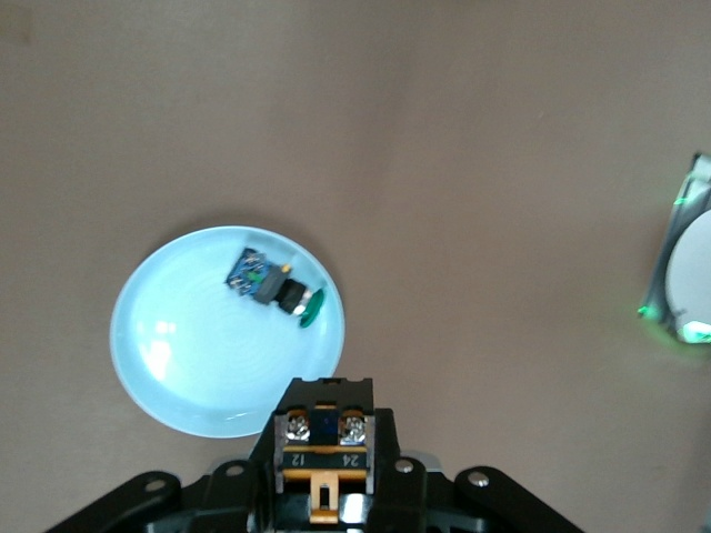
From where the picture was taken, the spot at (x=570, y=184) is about 44 cm away.
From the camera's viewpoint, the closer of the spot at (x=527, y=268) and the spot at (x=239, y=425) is the spot at (x=239, y=425).
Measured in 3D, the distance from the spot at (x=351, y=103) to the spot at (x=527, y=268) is 24 cm.
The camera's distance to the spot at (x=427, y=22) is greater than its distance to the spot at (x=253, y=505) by 27 cm.
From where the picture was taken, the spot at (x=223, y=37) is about 32 cm away.
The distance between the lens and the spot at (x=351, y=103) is 36 cm.
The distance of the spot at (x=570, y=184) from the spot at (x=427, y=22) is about 21 cm.
